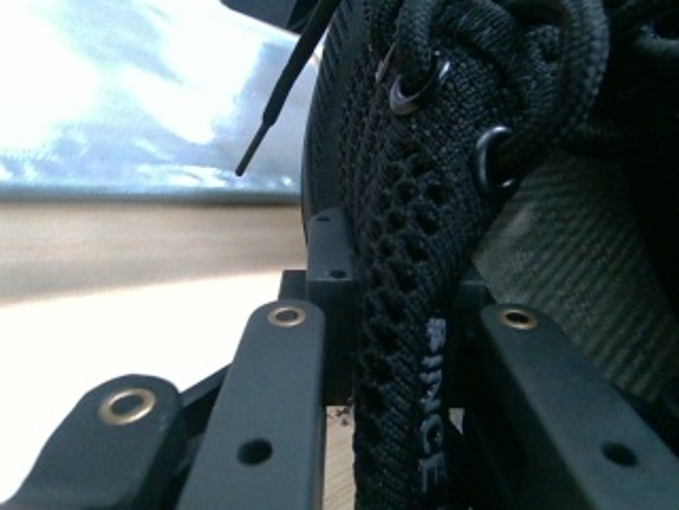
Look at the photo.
Find the black shoe and give the pixel. Don't guess: give 'skip' if it isn't shown.
(535, 160)
what is distance of pixel (556, 362) to the camera
Report lengths in mm.
Around 66 millimetres.
Depth reading at pixel (54, 115) in mm?
Around 250 millimetres.
